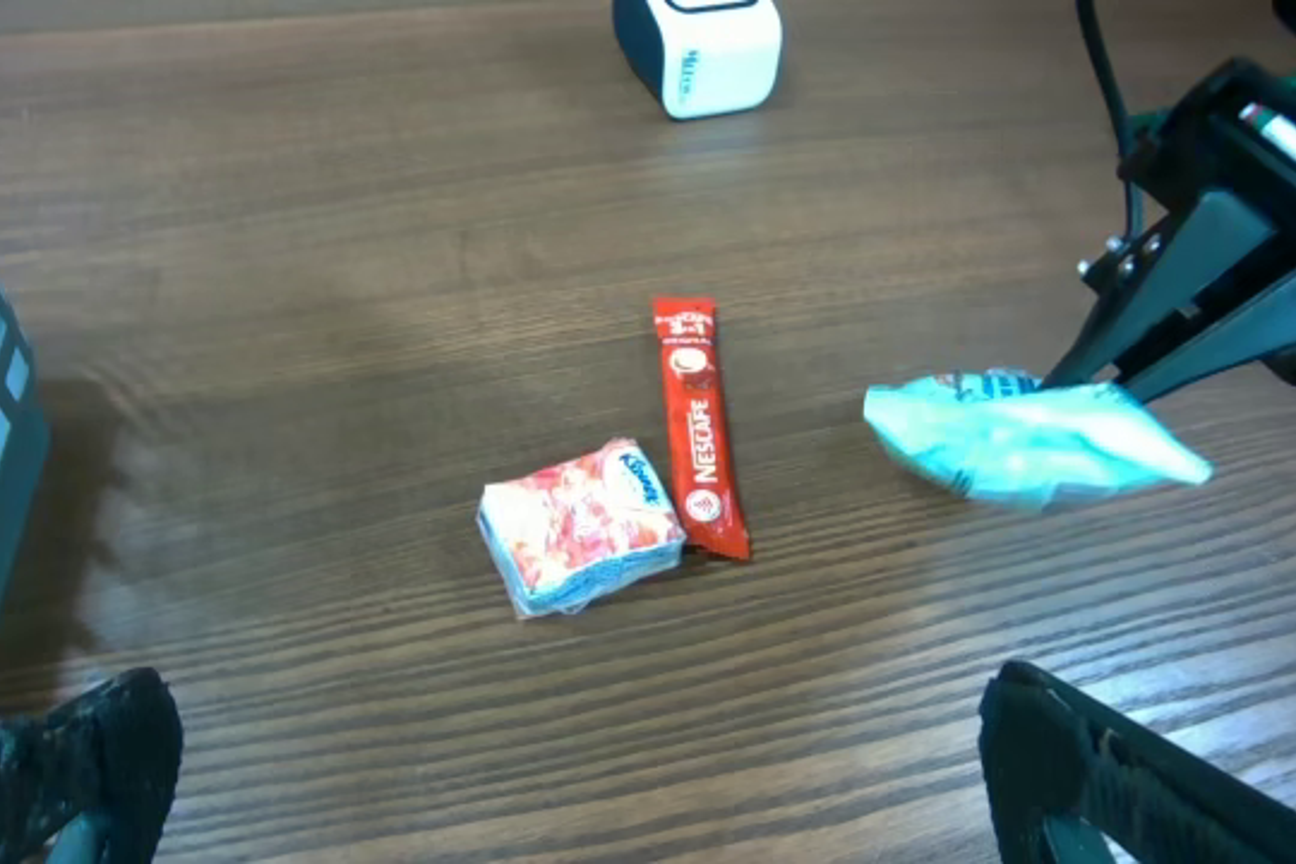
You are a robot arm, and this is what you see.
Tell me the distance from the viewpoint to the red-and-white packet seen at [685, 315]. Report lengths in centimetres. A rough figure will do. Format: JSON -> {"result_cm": 41}
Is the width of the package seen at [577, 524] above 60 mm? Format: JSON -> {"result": true}
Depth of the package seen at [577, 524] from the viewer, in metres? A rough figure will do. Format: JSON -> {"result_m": 0.30}
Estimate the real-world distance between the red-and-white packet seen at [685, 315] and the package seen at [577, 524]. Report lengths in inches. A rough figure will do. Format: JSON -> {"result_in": 6}
